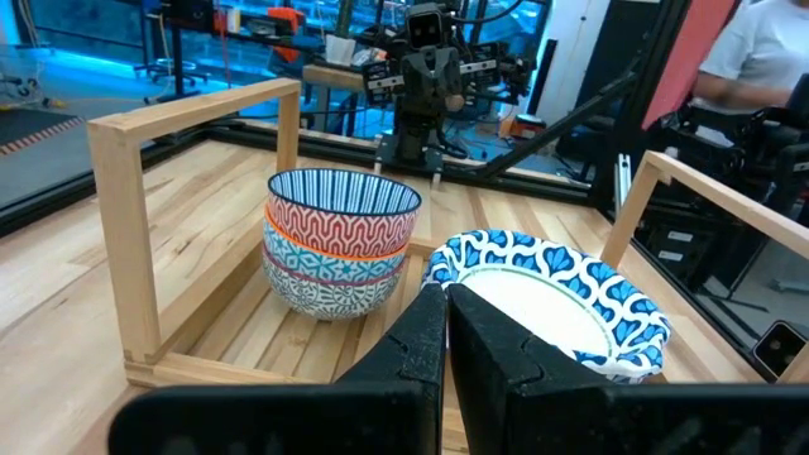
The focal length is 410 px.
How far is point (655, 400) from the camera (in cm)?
3.5
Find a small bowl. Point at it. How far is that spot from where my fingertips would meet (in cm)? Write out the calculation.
Where the fingertips would meet: pixel (446, 303), depth ≈ 11.0 cm
Small bowl: pixel (358, 231), depth ≈ 28.1 cm
Forward = object depth − fingertip depth = 28.1 − 11.0 = 17.1 cm
Right of the fingertips ≈ -4.4 cm
Down from the fingertips ≈ -1.9 cm
Distance = √(forward² + right² + down²) = √(17.1² + (-4.4)² + (-1.9)²) = 17.8 cm
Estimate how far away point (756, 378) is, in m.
0.38
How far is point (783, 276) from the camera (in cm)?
279.6
